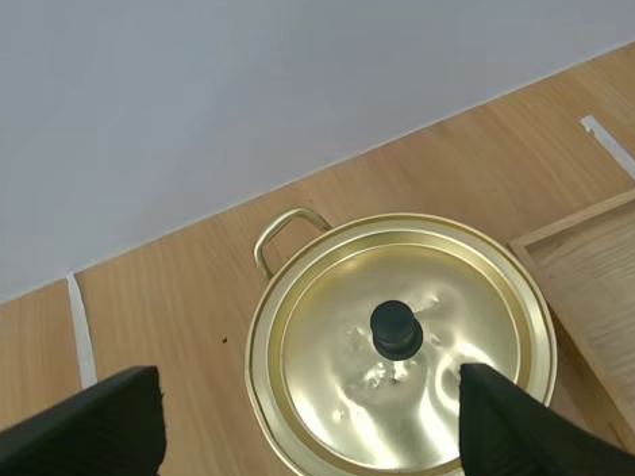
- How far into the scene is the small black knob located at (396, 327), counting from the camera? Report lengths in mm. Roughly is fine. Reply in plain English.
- The depth is 264 mm.
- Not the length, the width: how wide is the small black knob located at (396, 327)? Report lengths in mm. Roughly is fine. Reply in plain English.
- Approximately 26 mm.
